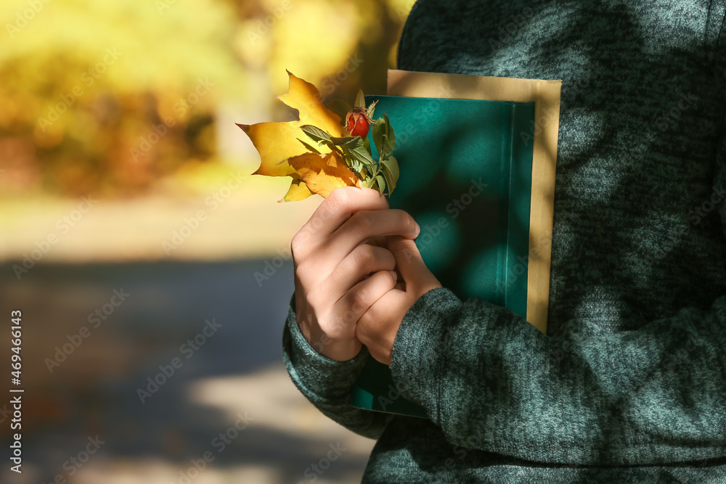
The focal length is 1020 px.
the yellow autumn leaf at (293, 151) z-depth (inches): 22.2
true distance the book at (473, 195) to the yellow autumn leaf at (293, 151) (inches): 4.2
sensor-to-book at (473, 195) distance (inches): 23.1
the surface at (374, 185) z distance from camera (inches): 22.8
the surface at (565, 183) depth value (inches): 23.4
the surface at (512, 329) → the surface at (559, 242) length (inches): 3.0
